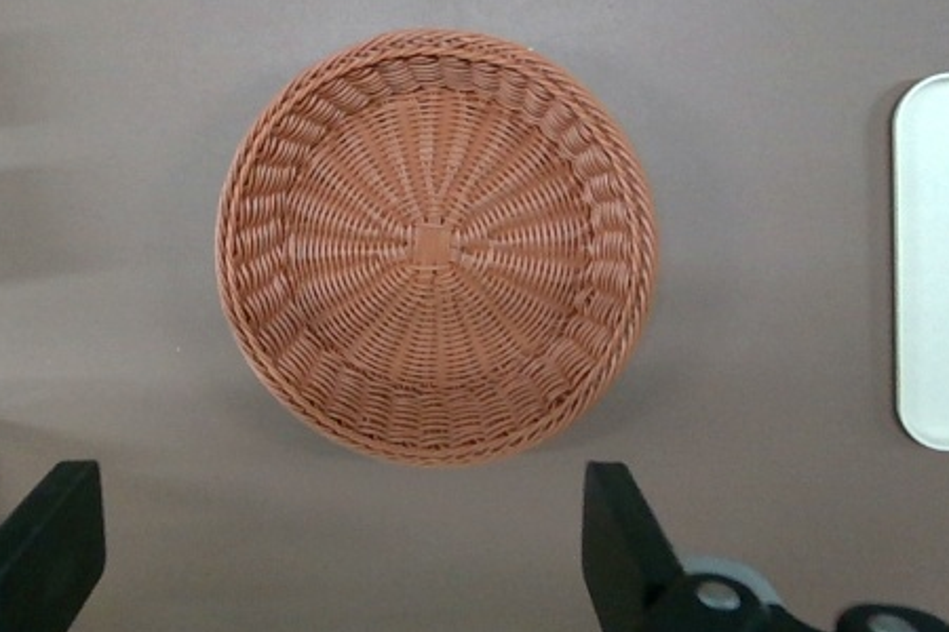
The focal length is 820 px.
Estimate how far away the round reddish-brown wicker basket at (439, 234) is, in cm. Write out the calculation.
True size ≈ 28.7 cm
Edges: (218, 247), (654, 247)
Apparent size = 654 - 218 = 436 px
Distance from the camera = focal length × true size / apparent size = 820 × 28.7 / 436 = 54.0 cm
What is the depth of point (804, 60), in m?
0.560
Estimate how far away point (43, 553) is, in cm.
12.4
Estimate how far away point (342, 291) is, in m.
0.590
